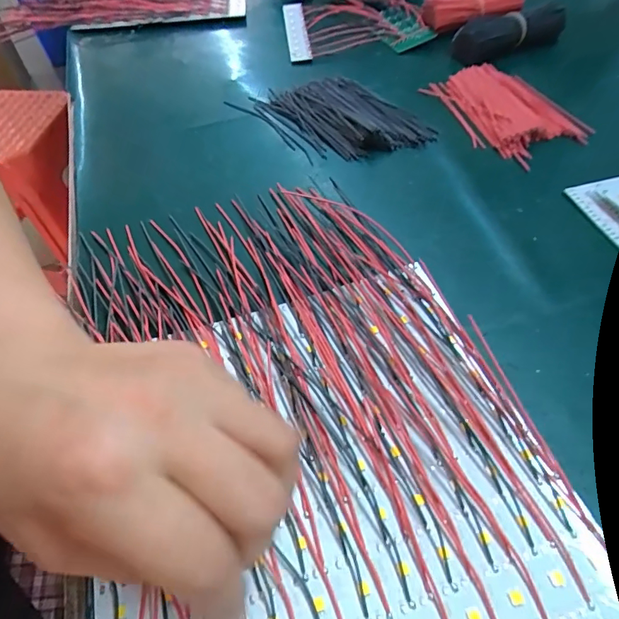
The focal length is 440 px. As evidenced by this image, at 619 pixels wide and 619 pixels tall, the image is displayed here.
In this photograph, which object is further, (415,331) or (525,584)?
(415,331)

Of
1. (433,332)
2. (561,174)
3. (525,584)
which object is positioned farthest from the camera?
(561,174)

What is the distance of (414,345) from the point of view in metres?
0.256

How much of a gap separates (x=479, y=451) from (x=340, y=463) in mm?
69

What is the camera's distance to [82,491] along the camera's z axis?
11.8 centimetres

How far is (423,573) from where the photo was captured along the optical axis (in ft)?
0.621

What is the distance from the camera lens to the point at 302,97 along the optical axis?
42.3cm

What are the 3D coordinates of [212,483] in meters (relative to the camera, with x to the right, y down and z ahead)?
(-0.029, 0.052, 0.134)

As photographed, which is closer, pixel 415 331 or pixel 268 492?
pixel 268 492

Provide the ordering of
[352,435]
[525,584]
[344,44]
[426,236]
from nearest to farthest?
[525,584] < [352,435] < [426,236] < [344,44]

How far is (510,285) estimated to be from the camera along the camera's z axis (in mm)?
284

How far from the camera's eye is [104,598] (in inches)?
7.27

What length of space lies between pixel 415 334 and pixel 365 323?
0.099 feet

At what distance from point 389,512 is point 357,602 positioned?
0.039 meters

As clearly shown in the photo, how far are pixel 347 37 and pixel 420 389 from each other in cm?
44.4

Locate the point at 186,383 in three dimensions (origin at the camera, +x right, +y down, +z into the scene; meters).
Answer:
(-0.041, 0.025, 0.150)

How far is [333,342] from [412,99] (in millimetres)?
284

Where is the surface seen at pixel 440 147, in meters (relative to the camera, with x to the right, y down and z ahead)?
(0.112, -0.138, 0.378)

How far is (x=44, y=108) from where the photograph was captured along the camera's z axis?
1.088 m

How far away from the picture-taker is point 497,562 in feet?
0.622

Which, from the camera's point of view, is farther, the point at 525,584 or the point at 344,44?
the point at 344,44

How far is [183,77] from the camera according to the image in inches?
19.40
